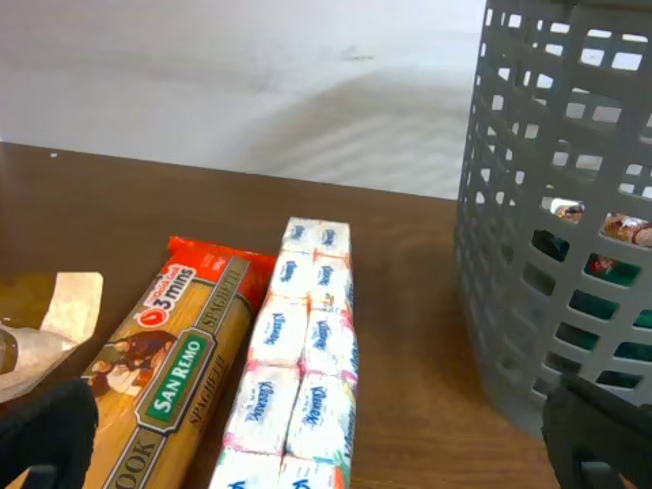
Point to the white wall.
<238, 82>

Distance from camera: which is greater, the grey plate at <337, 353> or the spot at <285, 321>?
I don't see the grey plate anywhere in the frame.

